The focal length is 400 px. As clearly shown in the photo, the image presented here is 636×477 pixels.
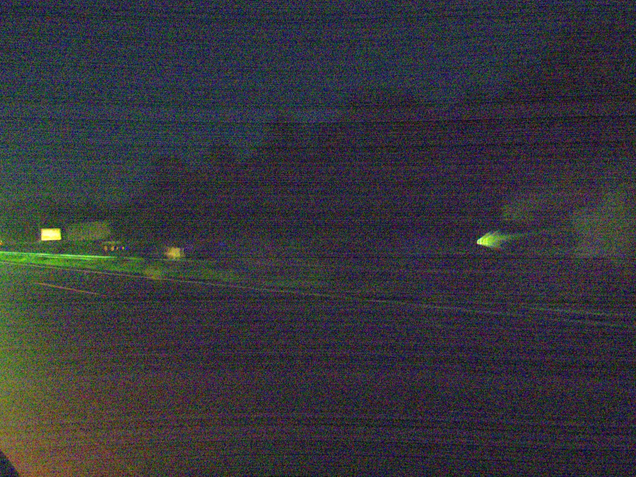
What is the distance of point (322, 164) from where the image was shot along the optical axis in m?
49.4

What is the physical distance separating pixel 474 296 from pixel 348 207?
100ft

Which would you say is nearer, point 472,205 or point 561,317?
point 561,317

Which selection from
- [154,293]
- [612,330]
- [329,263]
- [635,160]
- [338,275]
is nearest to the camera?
[612,330]

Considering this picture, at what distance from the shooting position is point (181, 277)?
17726mm

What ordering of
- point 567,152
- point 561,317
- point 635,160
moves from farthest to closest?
point 567,152 > point 635,160 > point 561,317

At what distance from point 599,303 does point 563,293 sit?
0.65 metres

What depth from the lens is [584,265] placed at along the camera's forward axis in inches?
374

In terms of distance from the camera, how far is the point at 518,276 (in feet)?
33.1

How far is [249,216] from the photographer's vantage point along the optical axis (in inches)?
1983

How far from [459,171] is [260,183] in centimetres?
2404

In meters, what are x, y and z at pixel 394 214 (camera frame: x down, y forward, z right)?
(-2.15, 37.25, 6.97)

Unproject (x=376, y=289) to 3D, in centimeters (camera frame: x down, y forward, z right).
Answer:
(145, 1169, 168)

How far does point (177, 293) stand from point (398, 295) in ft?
21.0

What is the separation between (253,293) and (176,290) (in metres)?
2.68

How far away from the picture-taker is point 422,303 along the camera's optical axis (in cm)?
944

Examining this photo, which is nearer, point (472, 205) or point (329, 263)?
point (329, 263)

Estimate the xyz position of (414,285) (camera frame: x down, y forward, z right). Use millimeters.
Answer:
(1277, 11324, 2677)

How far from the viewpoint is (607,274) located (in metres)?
9.12

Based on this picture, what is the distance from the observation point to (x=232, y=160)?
5770cm

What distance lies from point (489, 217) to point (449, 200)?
148 inches

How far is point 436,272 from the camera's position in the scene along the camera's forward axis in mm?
11596

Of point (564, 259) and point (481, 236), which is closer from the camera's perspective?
point (564, 259)
